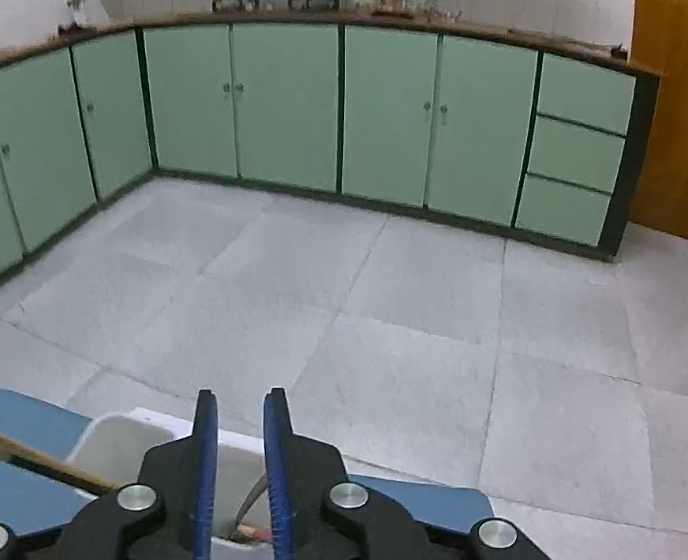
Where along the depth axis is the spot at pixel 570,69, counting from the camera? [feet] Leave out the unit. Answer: 4.8
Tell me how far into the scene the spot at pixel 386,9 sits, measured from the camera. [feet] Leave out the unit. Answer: 5.5
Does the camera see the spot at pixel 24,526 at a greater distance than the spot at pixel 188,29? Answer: no
